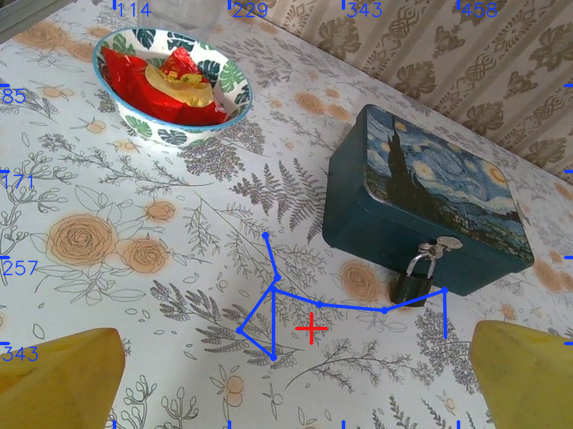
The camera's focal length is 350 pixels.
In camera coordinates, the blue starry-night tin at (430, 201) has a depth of 0.285 m.
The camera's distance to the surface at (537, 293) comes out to 0.403 m.
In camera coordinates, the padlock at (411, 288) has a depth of 0.293 m.
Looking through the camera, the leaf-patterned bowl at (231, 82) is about 0.316 m away.
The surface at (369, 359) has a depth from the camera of 0.264 m.
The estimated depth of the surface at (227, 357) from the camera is 0.224 m.
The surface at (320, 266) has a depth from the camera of 0.296 m.
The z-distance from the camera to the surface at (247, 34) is 0.470 m.
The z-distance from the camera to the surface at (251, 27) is 0.485 m.
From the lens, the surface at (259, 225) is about 0.294 m away.
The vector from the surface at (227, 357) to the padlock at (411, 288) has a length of 0.161 m.
